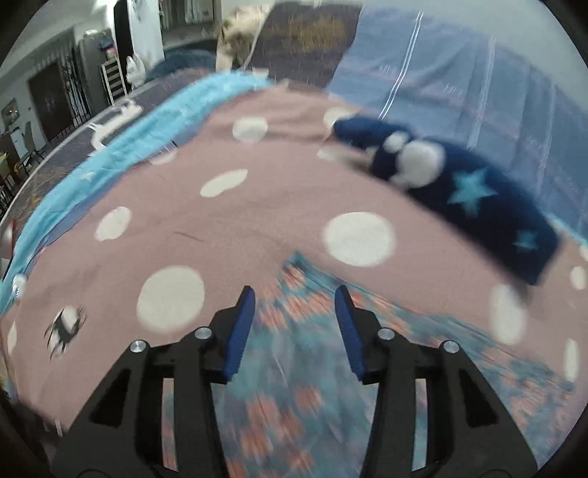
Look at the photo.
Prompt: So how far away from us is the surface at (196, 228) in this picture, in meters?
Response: 0.233 meters

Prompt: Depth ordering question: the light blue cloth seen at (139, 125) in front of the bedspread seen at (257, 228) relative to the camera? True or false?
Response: False

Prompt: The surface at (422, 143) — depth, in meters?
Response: 0.237 meters

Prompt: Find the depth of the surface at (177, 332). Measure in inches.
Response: 6.1 inches

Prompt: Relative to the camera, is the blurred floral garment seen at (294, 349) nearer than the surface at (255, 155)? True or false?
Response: True

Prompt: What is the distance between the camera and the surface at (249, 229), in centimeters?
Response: 22.8 centimeters

